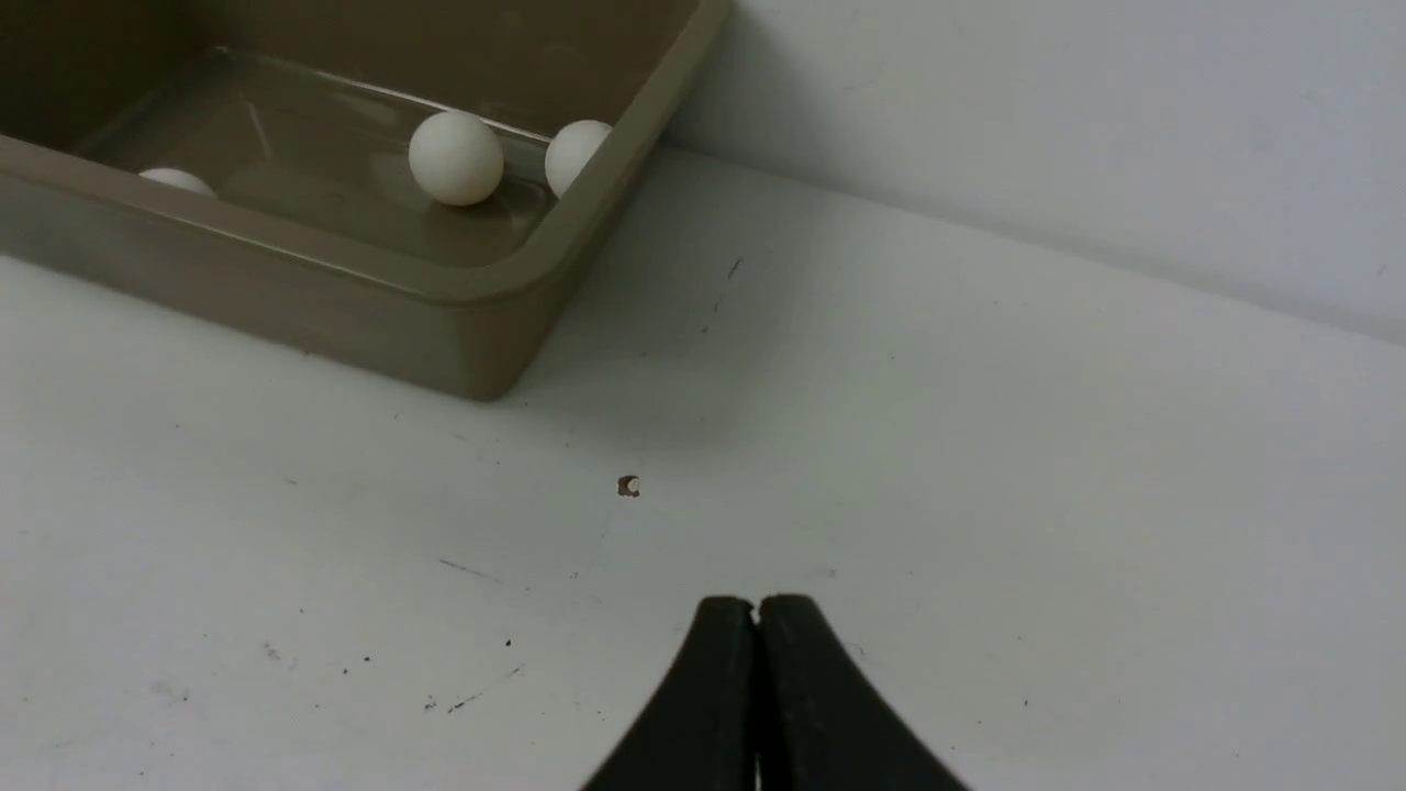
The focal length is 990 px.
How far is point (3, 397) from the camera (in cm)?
36.7
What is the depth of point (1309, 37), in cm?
38.4
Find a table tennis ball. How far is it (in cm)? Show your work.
Position in the image: (456, 152)
Edges: (409, 158), (503, 158)
Size in the image = 503 - 409 = 94 px
Real size ≈ 4.0 cm
Depth = focal length * real size / size in the image = 990 * 4.0 / 94 = 42.1 cm
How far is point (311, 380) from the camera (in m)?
0.385
